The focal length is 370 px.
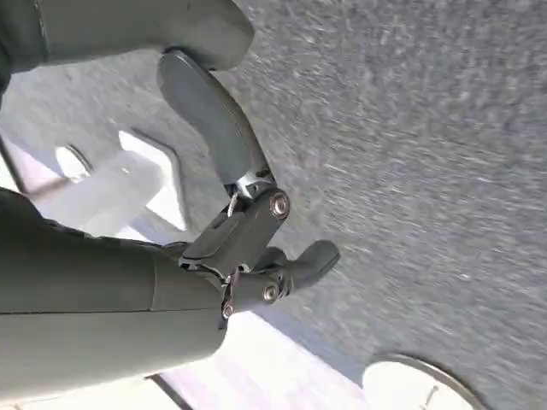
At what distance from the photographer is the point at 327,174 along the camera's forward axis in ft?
2.60

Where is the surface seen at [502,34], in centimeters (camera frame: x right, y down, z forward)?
(29.9, -22.2, 48.8)

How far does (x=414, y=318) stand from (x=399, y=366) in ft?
0.54

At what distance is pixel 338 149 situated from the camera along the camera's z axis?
0.74 m

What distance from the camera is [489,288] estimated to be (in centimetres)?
68.0

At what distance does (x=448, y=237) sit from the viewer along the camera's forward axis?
26.87 inches

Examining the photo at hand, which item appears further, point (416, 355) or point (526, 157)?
point (416, 355)

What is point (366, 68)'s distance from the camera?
62.7 cm

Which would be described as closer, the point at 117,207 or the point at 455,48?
the point at 455,48

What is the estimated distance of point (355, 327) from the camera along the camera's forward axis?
988 millimetres

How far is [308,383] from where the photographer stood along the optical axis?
1286 mm

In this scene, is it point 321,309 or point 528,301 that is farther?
point 321,309

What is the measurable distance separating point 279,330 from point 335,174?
27.06 inches

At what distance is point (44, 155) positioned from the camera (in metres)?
2.01

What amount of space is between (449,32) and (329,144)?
0.29m

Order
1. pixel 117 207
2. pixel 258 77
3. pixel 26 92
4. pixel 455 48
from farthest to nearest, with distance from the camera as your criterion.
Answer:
pixel 26 92 → pixel 117 207 → pixel 258 77 → pixel 455 48

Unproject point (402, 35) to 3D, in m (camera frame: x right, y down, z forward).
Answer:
(0.195, -0.258, 0.565)

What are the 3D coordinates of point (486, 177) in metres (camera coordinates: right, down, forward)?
(0.335, -0.044, 0.588)

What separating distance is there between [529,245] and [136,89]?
1078 millimetres

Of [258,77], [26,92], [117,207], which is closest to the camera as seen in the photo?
[258,77]

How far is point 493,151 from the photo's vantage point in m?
0.56

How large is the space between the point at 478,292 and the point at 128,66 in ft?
3.55

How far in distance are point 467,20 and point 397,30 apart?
97 millimetres
